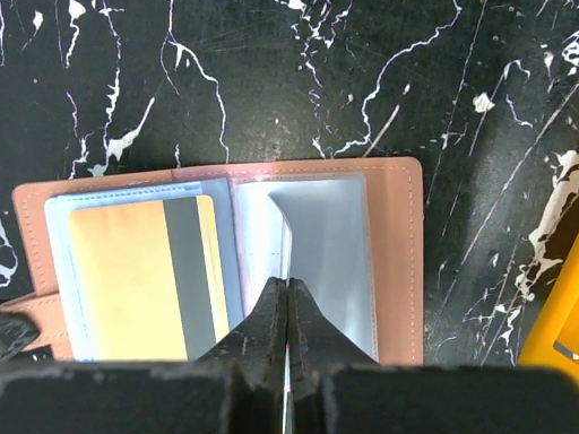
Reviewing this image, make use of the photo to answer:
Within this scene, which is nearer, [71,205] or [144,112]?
[71,205]

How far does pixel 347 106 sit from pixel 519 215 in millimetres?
74

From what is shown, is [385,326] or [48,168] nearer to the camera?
[385,326]

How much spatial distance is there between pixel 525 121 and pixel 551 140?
0.011 meters

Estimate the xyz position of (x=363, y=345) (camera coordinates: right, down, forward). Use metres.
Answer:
(0.031, 0.054, 0.184)

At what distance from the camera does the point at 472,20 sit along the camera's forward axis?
149 mm

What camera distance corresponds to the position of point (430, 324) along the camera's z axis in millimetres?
175

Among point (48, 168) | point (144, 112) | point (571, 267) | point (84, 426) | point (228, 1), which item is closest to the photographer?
point (84, 426)

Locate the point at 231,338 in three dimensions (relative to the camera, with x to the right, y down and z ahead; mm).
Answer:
(-12, 26, 93)

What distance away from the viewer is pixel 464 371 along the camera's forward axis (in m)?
0.034

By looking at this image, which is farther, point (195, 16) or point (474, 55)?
point (195, 16)

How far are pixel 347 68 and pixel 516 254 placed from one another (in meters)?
0.092

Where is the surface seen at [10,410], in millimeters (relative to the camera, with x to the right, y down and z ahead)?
(-21, 14, 32)

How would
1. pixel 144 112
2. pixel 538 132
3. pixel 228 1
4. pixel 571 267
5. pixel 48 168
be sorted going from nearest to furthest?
1. pixel 571 267
2. pixel 538 132
3. pixel 228 1
4. pixel 144 112
5. pixel 48 168

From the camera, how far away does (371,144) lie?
0.548 ft

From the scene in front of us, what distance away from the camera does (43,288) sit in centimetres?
17.5

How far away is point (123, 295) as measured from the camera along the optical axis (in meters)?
0.177

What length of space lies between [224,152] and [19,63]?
0.354 ft

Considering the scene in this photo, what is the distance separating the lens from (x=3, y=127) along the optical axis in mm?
216

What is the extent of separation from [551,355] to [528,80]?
0.089 m

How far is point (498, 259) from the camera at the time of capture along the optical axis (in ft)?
0.533

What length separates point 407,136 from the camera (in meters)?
0.163

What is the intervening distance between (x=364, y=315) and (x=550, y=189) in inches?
3.28
